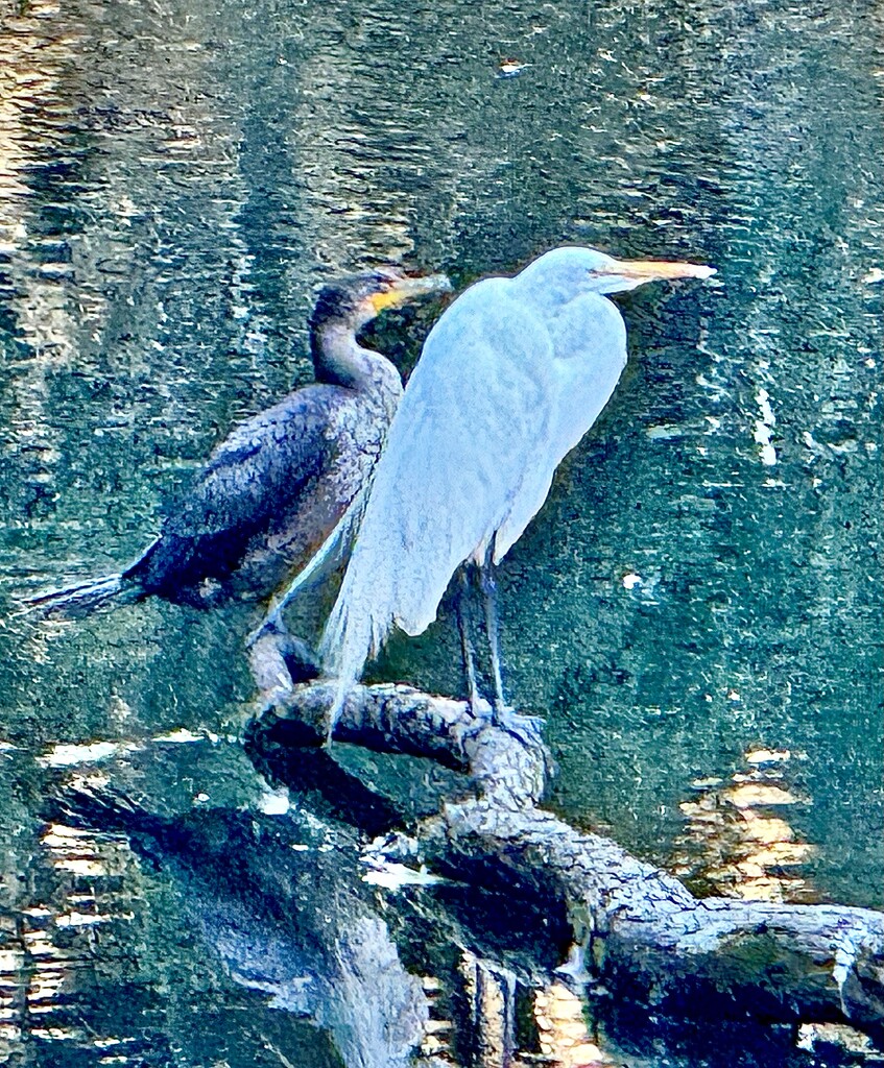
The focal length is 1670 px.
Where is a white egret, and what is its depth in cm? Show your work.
Location: (482, 439)
Endpoints: (333, 729), (602, 256)
Size in pixels = sqrt((602 - 333)^2 + (729 - 256)^2) = 544 px
True size: about 56.0 cm
Distance = focal length * true size / size in pixels = 1670 * 56.0 / 544 = 171.9 cm
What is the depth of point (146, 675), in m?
1.730
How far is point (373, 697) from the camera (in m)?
1.736
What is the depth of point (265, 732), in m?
1.733
